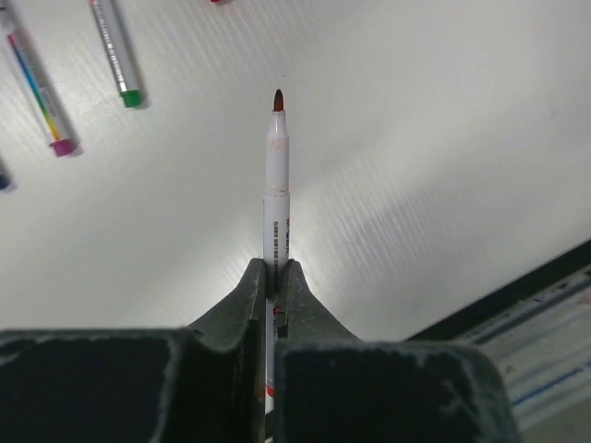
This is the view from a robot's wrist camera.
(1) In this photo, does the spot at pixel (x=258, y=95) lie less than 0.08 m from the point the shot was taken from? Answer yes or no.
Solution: no
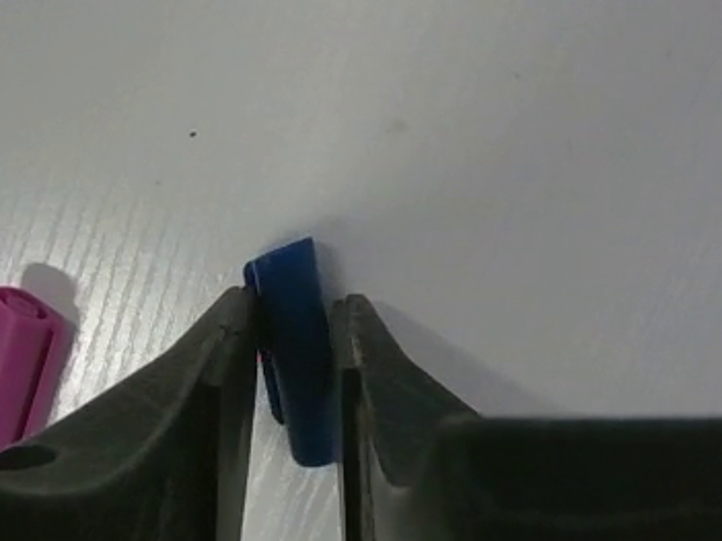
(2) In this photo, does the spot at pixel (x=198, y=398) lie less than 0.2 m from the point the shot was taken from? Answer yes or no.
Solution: yes
